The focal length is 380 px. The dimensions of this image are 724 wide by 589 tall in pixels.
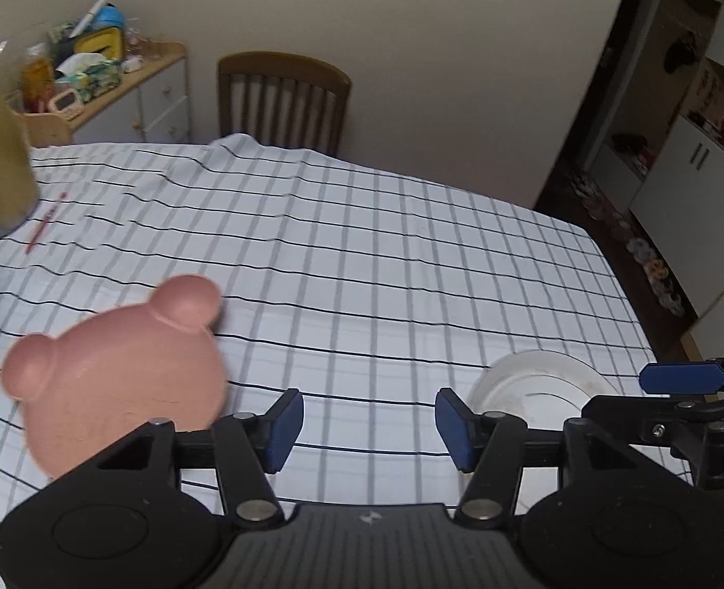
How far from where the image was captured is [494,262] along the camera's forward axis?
49.0 centimetres

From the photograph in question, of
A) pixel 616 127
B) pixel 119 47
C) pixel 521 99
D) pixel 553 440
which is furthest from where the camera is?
pixel 616 127

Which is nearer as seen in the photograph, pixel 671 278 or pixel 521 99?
pixel 521 99

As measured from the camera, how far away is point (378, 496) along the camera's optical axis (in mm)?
271

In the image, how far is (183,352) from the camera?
0.31m

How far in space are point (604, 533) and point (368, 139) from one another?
50.78 inches

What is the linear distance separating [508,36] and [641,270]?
1.80 meters

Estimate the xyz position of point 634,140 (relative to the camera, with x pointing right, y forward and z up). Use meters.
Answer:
(2.031, 2.174, 1.175)

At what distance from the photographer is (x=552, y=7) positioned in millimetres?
805

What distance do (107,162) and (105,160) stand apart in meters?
0.01

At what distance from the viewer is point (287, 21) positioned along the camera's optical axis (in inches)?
36.00

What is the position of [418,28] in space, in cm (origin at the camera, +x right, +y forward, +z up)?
(16.0, 92.2, 77.9)

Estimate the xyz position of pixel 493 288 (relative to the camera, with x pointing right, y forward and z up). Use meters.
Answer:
(0.162, 0.456, 0.008)

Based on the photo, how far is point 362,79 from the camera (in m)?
1.05

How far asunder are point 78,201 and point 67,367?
30.0 cm

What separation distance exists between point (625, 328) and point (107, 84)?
114.4 centimetres

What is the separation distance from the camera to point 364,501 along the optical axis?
0.27m

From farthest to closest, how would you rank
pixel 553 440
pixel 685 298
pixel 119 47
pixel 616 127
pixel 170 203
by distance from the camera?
pixel 616 127
pixel 685 298
pixel 119 47
pixel 170 203
pixel 553 440

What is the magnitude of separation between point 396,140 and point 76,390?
117.3cm

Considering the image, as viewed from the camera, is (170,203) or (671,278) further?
(671,278)

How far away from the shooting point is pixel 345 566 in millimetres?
46

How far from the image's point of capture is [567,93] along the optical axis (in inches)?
39.74

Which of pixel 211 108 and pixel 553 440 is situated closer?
pixel 553 440
